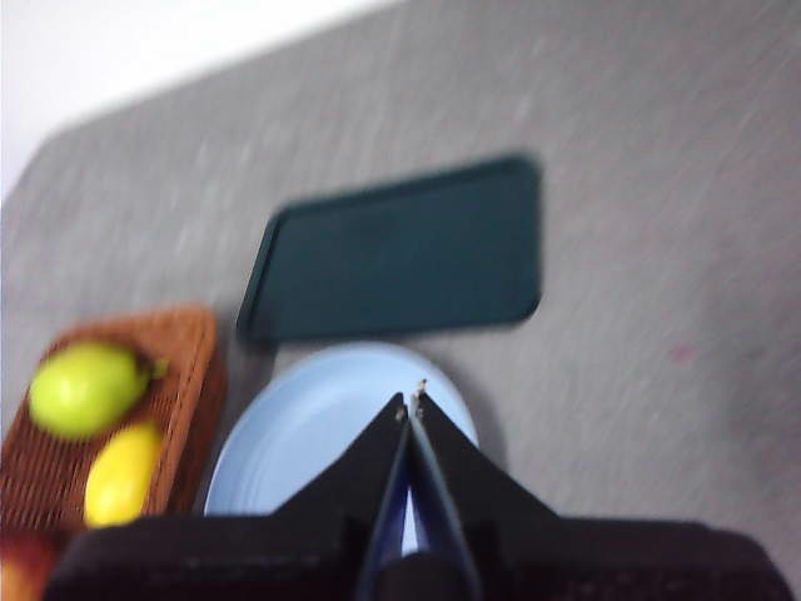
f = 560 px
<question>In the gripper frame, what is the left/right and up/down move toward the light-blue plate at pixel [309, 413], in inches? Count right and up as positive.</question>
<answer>(-2.9, -6.2)</answer>
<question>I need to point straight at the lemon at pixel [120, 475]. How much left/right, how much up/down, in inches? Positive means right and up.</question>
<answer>(-8.2, -7.6)</answer>
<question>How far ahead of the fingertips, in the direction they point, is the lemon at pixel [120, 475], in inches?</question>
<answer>9.0</answer>
